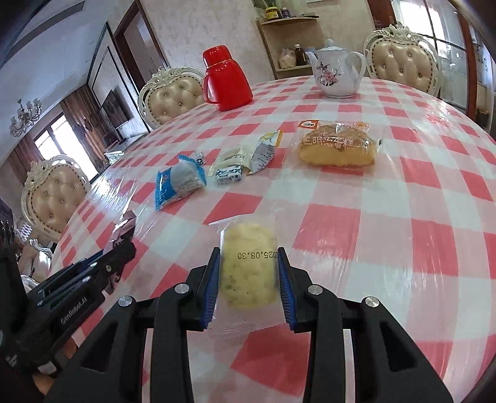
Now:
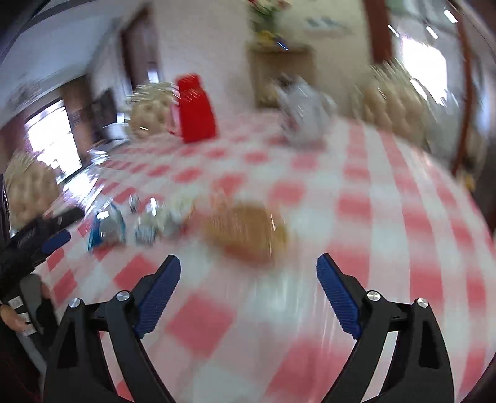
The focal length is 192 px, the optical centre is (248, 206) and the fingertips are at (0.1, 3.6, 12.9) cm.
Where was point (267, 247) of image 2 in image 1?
[368, 154]
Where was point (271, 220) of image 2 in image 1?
[365, 134]
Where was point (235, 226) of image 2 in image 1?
[337, 139]
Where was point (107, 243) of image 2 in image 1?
[181, 195]
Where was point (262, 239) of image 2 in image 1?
[364, 147]
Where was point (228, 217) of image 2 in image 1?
[327, 133]
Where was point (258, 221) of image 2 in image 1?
[356, 135]
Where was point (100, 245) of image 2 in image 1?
[172, 200]
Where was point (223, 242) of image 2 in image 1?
[319, 163]
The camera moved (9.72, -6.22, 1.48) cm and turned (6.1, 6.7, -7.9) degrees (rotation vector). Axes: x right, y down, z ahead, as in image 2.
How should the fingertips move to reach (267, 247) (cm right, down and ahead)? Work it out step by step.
Same point in image 1: (368, 154)
Lens distortion: too large to triangulate
Depth ≈ 18.1 cm
Right of the camera = (x - centre x) × depth / focal length = (267 - 248) × 18.1 / 192 = 1.8 cm
Down from the camera = (y - centre y) × depth / focal length = (247 - 206) × 18.1 / 192 = 3.9 cm
Offset = (right, down, depth) - fingertips = (1.8, 3.9, 18.1) - (0.1, 3.6, 12.9) = (1.7, 0.3, 5.2) cm
If I closed now, would that point be between the fingertips? no
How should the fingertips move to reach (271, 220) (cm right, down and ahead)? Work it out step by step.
Same point in image 1: (365, 134)
Lens distortion: too large to triangulate
Depth ≈ 18.8 cm
Right of the camera = (x - centre x) × depth / focal length = (271 - 248) × 18.8 / 192 = 2.3 cm
Down from the camera = (y - centre y) × depth / focal length = (220 - 206) × 18.8 / 192 = 1.4 cm
Offset = (right, down, depth) - fingertips = (2.3, 1.4, 18.8) - (0.1, 3.6, 12.9) = (2.2, -2.2, 5.9) cm
If I closed now, would that point be between the fingertips? no
